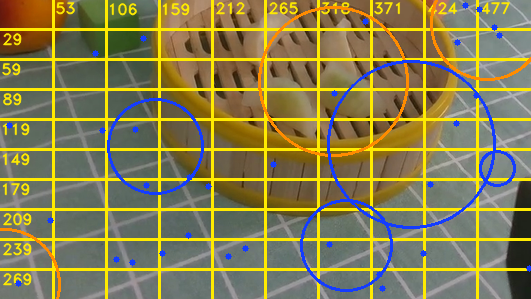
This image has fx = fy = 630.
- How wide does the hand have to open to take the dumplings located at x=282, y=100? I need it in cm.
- About 2.9 cm.
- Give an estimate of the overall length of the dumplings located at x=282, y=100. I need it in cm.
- About 5.1 cm.
